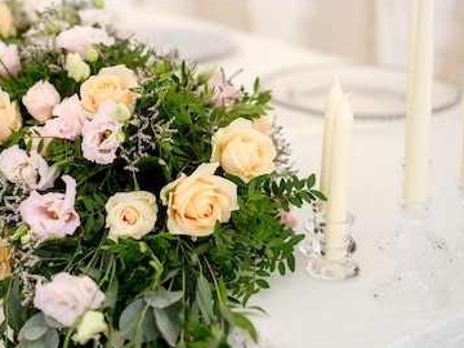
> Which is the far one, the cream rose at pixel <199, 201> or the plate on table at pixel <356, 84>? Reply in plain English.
The more distant is the plate on table.
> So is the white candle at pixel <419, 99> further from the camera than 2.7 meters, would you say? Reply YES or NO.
NO
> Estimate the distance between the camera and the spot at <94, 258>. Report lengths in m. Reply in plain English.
Looks like 1.30 meters.
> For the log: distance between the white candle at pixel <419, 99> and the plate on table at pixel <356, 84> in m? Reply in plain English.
It comes to 0.84 meters.
